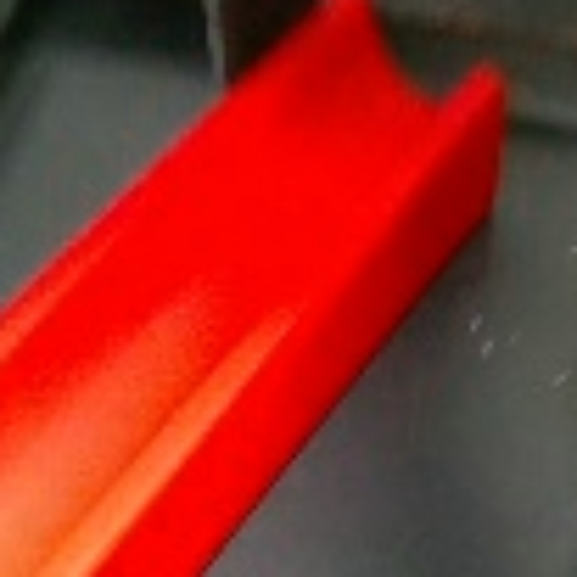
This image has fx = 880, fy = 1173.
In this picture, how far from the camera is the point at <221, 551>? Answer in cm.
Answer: About 13.8cm
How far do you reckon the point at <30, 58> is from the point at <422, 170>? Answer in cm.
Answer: About 10.3cm
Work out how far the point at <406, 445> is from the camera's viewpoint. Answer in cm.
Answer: About 14.5cm
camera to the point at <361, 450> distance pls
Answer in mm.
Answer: About 145mm
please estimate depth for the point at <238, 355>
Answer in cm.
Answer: About 12.9cm
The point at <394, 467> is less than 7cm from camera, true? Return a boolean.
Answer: False
